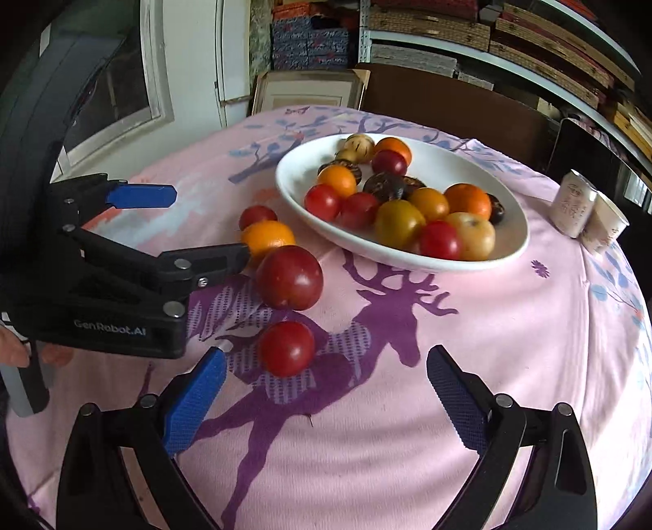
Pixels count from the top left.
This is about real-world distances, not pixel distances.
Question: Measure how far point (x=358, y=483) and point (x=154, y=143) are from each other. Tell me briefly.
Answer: approx 1348 mm

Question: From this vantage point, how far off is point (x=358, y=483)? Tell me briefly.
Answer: 91 mm, roughly.

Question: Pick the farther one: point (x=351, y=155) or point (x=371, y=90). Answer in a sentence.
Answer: Point (x=371, y=90), it's more distant.

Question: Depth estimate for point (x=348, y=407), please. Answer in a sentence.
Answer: It's about 118 mm away.

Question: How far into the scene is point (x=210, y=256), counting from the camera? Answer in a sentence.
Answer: It's roughly 104 mm from the lens.

